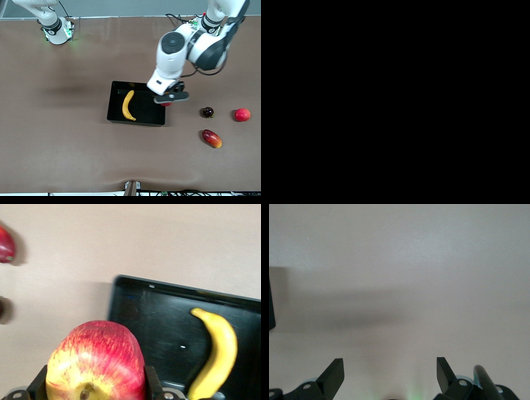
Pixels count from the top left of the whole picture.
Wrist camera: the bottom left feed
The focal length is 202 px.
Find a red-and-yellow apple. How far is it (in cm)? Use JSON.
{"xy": [96, 372], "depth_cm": 12.2}
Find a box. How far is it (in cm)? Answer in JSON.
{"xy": [151, 323], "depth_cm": 42.5}
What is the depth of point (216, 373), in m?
0.376
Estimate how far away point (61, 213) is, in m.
0.434
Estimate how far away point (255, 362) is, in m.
0.407
